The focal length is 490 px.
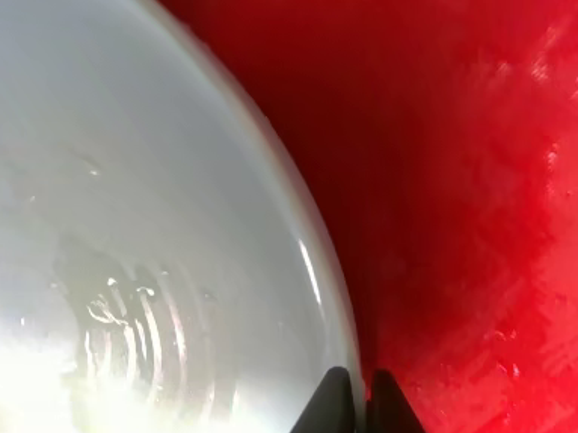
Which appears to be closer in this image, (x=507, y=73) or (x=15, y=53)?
(x=507, y=73)

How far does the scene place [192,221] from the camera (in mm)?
106

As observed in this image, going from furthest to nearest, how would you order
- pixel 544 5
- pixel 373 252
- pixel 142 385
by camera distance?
pixel 142 385 → pixel 373 252 → pixel 544 5

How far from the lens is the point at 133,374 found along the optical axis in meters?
0.126

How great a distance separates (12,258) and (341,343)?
8.6 centimetres

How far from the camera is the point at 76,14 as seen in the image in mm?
102

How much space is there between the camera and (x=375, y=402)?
3.01 inches

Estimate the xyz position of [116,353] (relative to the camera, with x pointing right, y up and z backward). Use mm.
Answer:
(-41, -33, -126)

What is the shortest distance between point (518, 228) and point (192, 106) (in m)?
0.065

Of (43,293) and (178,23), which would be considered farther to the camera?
(43,293)

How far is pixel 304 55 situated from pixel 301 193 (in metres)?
0.025

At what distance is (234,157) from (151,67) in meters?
0.024

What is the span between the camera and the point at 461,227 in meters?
0.084

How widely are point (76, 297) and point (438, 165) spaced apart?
9.3 centimetres

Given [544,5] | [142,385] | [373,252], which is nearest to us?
[544,5]

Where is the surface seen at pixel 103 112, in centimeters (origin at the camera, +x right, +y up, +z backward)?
(-3.8, 2.1, -10.7)

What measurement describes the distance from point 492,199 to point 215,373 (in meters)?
0.073

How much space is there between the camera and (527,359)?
0.282ft

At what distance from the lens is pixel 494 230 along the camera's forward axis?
0.267 feet

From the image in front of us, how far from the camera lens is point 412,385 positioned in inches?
3.84

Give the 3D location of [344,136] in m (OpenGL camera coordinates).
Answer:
(0.010, 0.014, -0.087)

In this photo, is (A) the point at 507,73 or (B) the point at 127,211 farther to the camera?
(B) the point at 127,211

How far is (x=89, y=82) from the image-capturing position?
0.106 m
